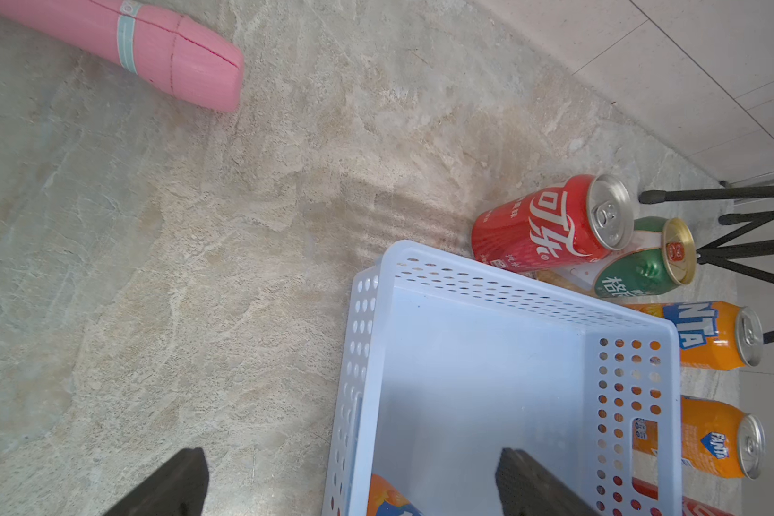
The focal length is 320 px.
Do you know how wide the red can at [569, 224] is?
I'd say 58mm.
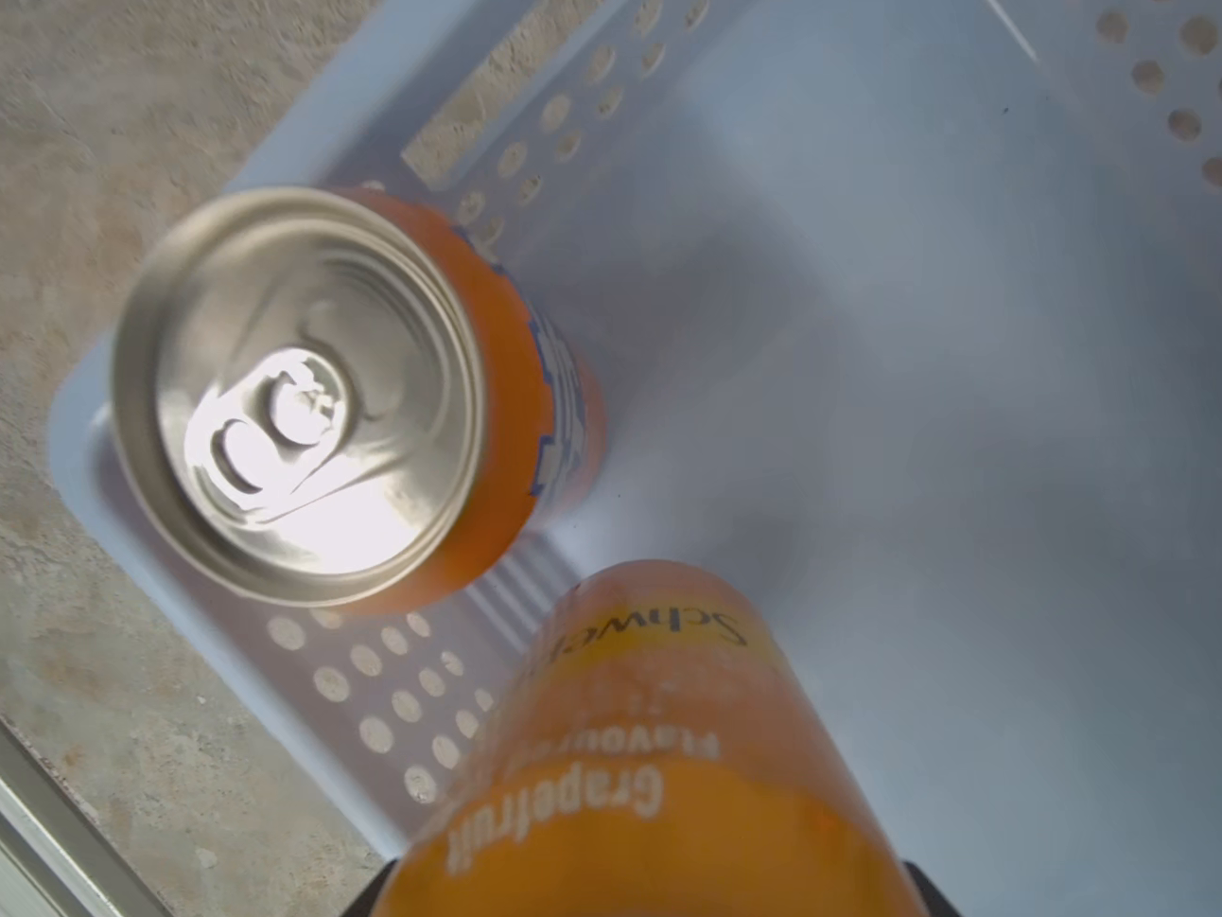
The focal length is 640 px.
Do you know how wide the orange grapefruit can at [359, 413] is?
I'd say 62mm.
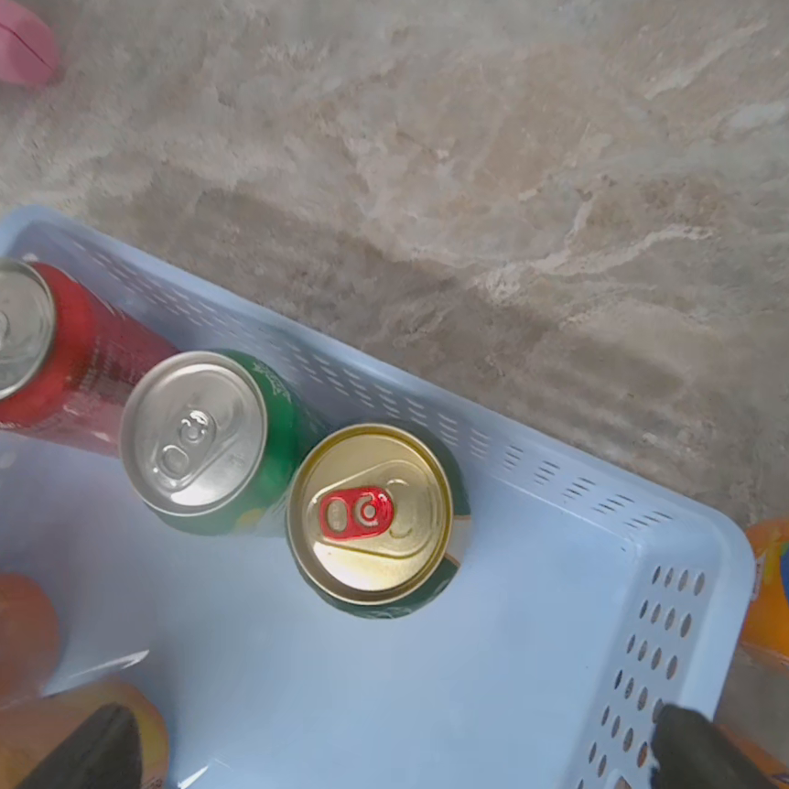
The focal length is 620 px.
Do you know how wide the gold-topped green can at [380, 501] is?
I'd say 61mm.
